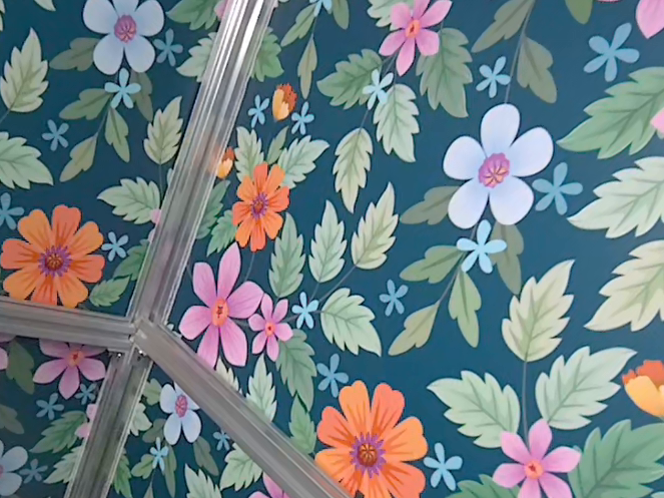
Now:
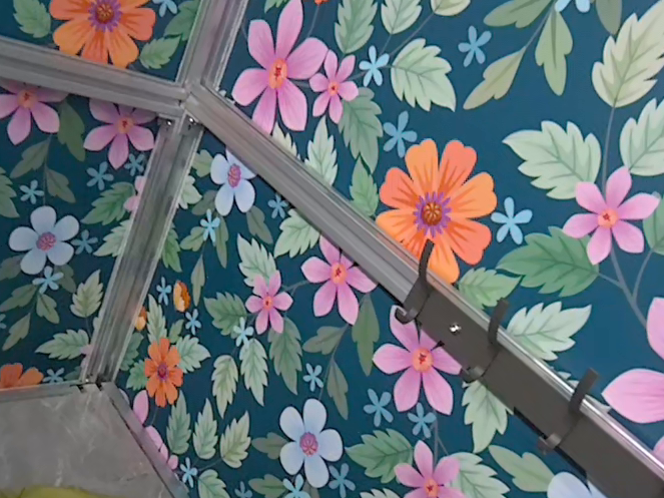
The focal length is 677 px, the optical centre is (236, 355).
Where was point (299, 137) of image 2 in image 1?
[241, 372]
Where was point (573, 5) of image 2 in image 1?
[477, 266]
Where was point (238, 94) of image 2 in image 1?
[185, 329]
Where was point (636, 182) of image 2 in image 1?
[556, 435]
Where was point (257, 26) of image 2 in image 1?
[201, 268]
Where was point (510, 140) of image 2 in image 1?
[434, 387]
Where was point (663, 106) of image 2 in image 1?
[571, 363]
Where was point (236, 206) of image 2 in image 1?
[184, 436]
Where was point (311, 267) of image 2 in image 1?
out of view
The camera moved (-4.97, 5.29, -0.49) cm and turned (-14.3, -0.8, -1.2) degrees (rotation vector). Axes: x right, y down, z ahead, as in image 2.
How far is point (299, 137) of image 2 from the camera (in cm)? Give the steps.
Same point in image 1: (241, 372)
Lens distortion: small, but non-square pixels can throw off triangulation
Depth ≈ 70.4 cm
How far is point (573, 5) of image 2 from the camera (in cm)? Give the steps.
Same point in image 1: (477, 266)
Lens distortion: small, but non-square pixels can throw off triangulation
Depth ≈ 49.2 cm
